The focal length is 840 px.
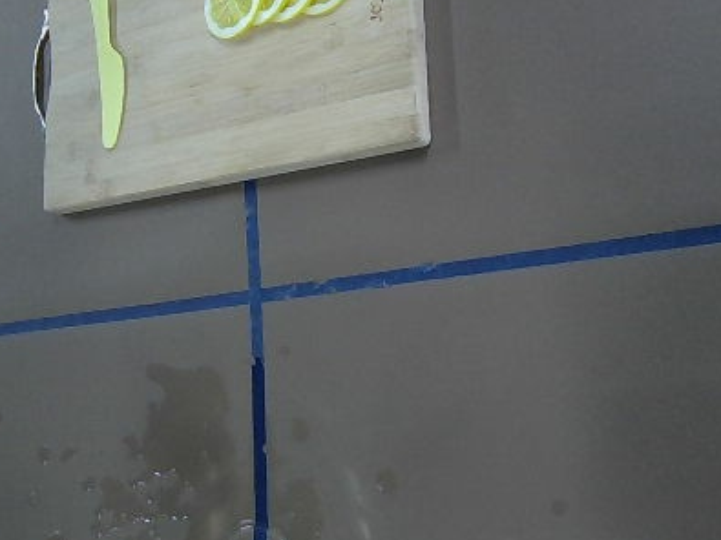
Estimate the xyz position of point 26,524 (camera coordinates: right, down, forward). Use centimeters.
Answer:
(-25.7, 19.6, 67.3)

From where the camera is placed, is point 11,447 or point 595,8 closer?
point 595,8

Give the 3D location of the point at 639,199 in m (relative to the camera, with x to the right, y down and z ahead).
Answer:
(0.158, -0.040, 0.468)

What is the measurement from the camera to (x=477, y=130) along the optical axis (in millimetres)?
522

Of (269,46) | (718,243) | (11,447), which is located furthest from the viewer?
(11,447)

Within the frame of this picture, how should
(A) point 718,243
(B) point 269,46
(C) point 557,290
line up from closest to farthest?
(A) point 718,243 < (C) point 557,290 < (B) point 269,46

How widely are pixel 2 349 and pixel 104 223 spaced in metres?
0.143

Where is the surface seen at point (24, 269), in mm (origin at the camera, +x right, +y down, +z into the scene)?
(-273, -1, 707)

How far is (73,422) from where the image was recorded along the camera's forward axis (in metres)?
0.661

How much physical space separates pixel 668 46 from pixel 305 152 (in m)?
0.238

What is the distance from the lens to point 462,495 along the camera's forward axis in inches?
19.76

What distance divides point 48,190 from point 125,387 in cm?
17.0

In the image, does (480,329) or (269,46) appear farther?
(269,46)

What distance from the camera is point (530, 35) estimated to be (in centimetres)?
51.1

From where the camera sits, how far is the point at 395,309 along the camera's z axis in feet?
1.761

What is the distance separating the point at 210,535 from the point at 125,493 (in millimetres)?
82

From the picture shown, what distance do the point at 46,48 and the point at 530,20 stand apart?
423 millimetres

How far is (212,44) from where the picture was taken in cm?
61.2

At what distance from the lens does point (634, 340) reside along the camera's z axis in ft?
1.517

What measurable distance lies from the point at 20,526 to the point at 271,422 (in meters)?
0.247

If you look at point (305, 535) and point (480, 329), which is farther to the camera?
point (305, 535)

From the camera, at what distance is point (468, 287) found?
1.686ft

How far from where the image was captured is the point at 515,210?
504 mm
